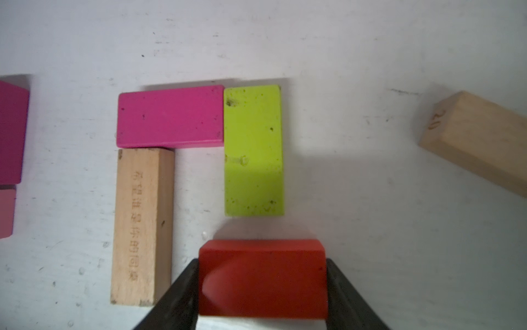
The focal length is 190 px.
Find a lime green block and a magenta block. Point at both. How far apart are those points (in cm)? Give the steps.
Lime green block: pixel (253, 148), depth ≈ 9.2 cm
Magenta block: pixel (170, 115), depth ≈ 9.8 cm
Difference in the image plane ≈ 4.7 cm
Depth difference = 9.8 − 9.2 = 0.6 cm
Total distance = √(difference in the image plane² + depth difference²) = √(4.7² + 0.6²) = 4.7 cm
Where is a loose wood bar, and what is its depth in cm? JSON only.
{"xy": [479, 140], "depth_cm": 8.3}
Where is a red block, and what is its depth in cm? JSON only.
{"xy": [262, 278], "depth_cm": 8.4}
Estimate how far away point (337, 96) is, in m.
0.104
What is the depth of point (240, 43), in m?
0.112
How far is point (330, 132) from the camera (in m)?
0.103
